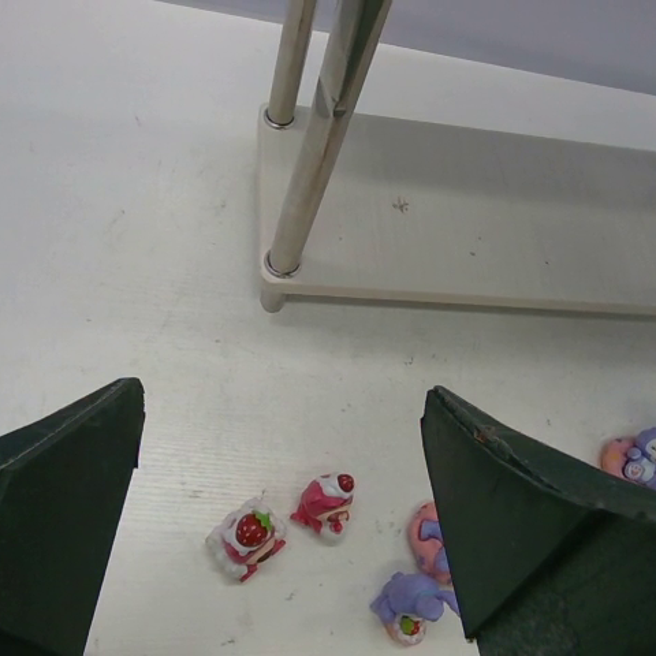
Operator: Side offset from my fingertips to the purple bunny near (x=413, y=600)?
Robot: Right by 8.2 cm
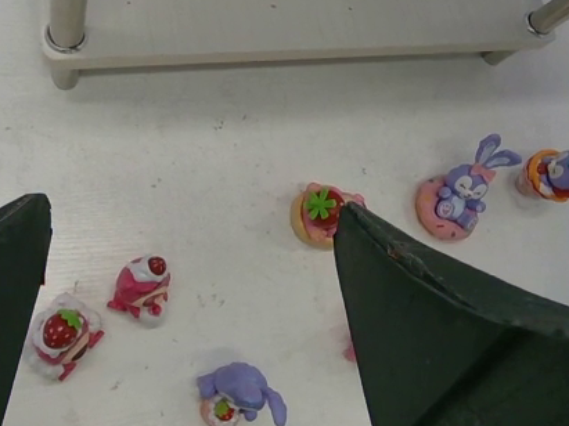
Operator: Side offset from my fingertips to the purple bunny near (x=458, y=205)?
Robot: Right by 22.7 cm
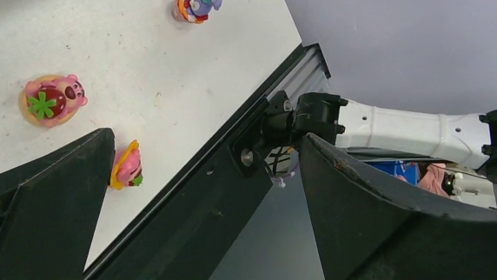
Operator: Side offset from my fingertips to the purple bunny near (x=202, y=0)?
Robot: Left by 1.9 cm
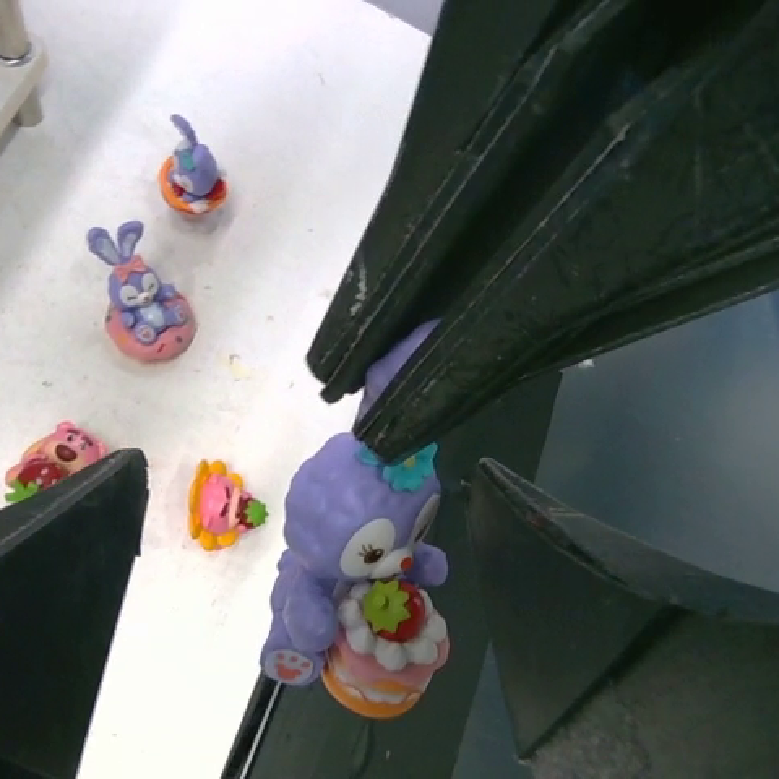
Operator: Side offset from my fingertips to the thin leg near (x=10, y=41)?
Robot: Left by 21.6 cm
